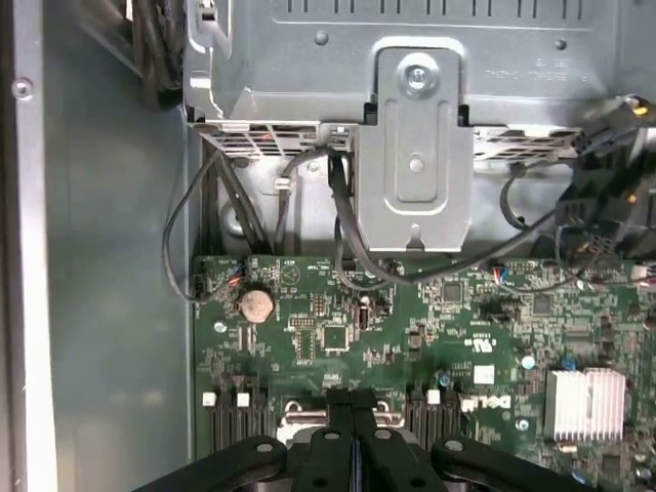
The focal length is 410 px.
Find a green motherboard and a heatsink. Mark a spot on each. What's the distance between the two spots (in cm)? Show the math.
Green motherboard: at (454, 337), depth ≈ 26.2 cm
Heatsink: at (584, 410), depth ≈ 25.6 cm
Difference in the image plane ≈ 9.4 cm
Depth difference = 26.2 - 25.6 = 0.6 cm
Total distance = sqrt(difference in the image plane^2 + depth difference^2) = sqrt(9.4^2 + 0.6^2) = 9.4 cm
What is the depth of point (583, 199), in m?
0.191
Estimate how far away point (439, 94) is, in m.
0.170
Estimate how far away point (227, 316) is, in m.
0.259
